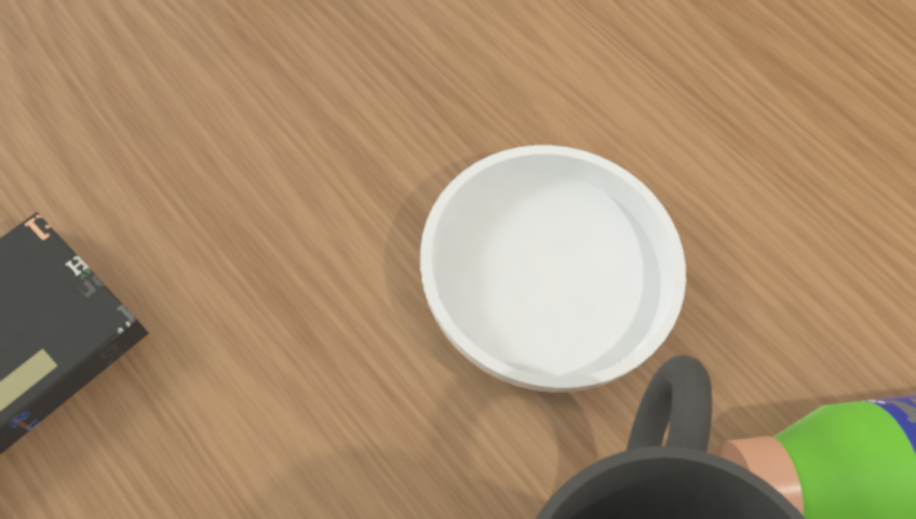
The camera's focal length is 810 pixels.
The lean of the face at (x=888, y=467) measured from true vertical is 87 degrees.
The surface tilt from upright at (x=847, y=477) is 67 degrees.
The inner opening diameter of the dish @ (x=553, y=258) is 8 centimeters.
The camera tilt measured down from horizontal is 65 degrees.
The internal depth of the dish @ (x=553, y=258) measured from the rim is 1 centimeter.
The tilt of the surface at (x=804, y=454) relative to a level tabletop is 33 degrees.
